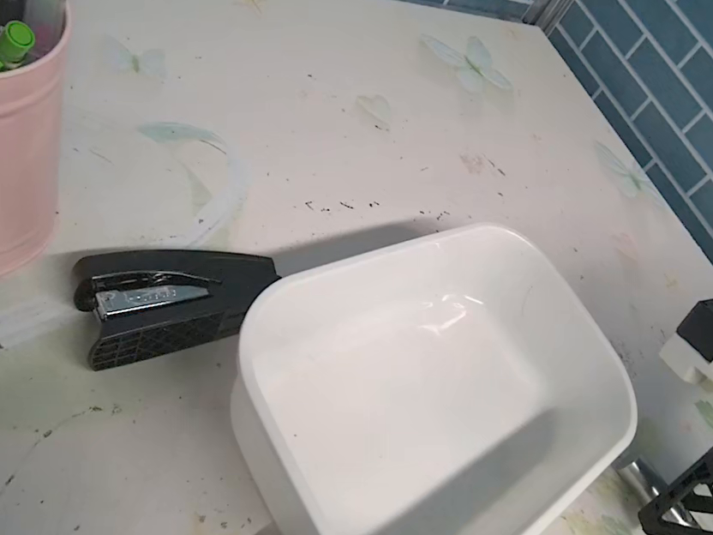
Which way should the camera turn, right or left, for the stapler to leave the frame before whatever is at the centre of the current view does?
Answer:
right
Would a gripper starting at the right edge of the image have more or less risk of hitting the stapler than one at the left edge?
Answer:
less
